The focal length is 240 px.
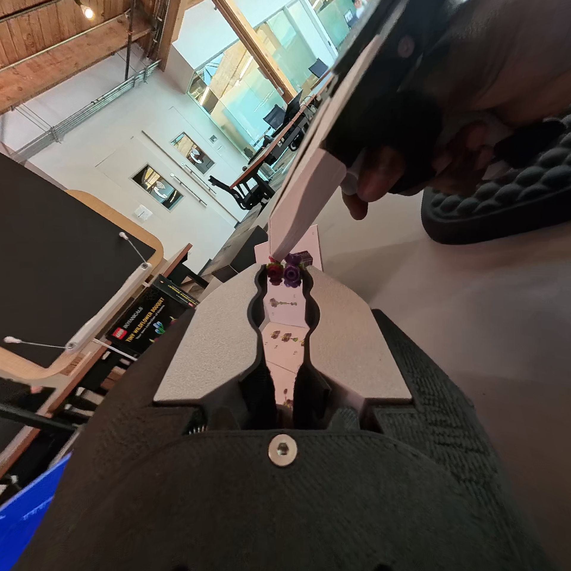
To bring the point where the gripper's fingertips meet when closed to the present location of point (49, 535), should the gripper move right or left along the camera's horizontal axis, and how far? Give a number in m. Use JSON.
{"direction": "left", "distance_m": 0.041}

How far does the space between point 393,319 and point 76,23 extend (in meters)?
5.548

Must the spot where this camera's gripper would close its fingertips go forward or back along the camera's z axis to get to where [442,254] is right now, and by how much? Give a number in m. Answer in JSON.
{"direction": "forward", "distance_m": 0.055}

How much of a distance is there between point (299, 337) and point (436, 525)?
0.710ft

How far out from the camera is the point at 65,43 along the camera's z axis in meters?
3.349

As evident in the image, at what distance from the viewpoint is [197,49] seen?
440.0cm

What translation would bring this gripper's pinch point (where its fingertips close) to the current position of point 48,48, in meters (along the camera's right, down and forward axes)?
(-3.179, -3.163, 3.065)

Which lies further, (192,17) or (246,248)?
(192,17)

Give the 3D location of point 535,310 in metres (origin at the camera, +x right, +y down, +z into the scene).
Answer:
(0.138, 0.014, 0.132)

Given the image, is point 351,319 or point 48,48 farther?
point 48,48

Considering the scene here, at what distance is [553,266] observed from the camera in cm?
13.9

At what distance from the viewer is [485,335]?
141 millimetres

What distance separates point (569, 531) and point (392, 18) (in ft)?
0.615

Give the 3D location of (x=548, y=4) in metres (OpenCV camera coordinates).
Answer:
(0.092, -0.098, 0.083)

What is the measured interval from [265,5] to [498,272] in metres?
7.189

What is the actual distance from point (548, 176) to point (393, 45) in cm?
15.4

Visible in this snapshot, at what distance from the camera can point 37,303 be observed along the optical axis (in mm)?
430

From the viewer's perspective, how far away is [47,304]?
1.428ft

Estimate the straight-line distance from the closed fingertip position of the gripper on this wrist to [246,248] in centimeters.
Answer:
38.3

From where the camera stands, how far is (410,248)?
22.9cm

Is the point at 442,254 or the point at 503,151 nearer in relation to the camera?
the point at 503,151

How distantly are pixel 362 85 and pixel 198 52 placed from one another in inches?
246.76

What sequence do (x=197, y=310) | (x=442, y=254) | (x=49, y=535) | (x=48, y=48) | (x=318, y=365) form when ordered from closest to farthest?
1. (x=49, y=535)
2. (x=318, y=365)
3. (x=197, y=310)
4. (x=442, y=254)
5. (x=48, y=48)

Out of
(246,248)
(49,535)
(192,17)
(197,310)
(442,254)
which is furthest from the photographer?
(192,17)

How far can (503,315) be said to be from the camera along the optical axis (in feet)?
0.463

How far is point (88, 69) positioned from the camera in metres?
3.800

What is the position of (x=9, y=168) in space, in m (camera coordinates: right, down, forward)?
(-0.544, -0.231, 0.471)
